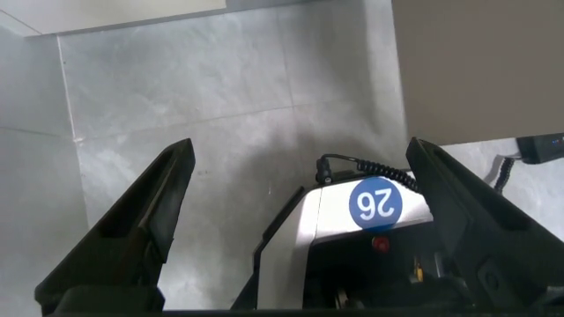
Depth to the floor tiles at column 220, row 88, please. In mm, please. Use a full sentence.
Measured from the camera, the floor tiles at column 220, row 88 is 665 millimeters away.
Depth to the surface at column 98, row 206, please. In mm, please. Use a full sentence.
Measured from the camera, the surface at column 98, row 206 is 678 millimeters away.
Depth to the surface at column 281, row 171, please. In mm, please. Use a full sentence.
Measured from the camera, the surface at column 281, row 171 is 706 millimeters away.
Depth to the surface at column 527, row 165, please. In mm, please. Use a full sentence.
Measured from the camera, the surface at column 527, row 165 is 787 millimeters away.
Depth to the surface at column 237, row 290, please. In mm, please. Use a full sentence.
Measured from the camera, the surface at column 237, row 290 is 715 millimeters away.
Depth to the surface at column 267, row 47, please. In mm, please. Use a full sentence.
Measured from the camera, the surface at column 267, row 47 is 664 millimeters away.
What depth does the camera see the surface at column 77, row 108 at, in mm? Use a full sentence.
From the viewpoint of this photo, the surface at column 77, row 108 is 652 millimeters away.
